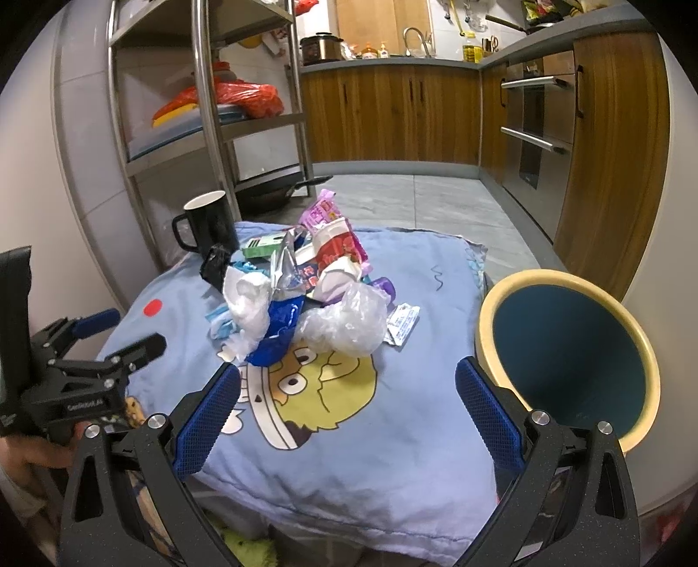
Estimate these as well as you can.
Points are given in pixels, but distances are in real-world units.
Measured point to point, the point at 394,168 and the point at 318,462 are 1726 mm apart.
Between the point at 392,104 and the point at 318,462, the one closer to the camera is the point at 318,462.
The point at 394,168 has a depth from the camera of 1605 mm.
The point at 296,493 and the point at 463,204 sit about 1314 mm from each other.
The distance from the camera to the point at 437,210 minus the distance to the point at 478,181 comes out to -363 mm.
